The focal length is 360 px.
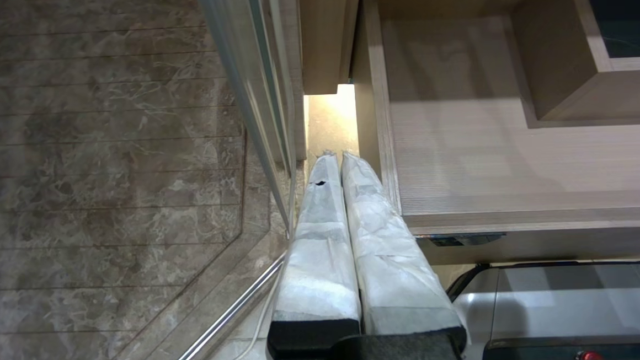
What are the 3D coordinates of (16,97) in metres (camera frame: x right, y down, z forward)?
(-0.191, -0.052, 0.218)

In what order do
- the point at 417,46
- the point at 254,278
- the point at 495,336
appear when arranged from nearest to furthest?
the point at 495,336, the point at 417,46, the point at 254,278

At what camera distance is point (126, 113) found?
213 mm

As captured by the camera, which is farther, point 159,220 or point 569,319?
point 159,220

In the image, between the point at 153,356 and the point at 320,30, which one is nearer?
the point at 320,30

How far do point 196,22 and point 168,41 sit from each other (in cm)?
2.3

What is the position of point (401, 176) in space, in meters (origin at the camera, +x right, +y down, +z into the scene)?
(0.031, -0.001, 0.137)

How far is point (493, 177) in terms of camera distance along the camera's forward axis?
136mm

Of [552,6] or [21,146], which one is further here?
[21,146]

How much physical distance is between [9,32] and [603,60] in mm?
331

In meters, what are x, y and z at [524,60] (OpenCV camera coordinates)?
(0.084, -0.049, 0.150)

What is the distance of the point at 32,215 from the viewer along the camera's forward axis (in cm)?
19.2

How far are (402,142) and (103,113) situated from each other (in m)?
0.181

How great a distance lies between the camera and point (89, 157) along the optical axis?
0.667 feet

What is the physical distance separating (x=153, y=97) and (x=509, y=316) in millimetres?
216

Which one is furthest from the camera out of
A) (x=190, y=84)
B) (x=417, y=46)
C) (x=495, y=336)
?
(x=190, y=84)

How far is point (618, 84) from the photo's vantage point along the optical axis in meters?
0.121

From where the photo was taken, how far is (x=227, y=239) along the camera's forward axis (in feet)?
0.614

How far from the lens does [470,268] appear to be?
145mm

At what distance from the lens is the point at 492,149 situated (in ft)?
0.459

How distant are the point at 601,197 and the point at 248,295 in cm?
15.5

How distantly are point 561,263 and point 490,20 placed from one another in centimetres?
10.4

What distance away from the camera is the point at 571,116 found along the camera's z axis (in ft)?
0.459
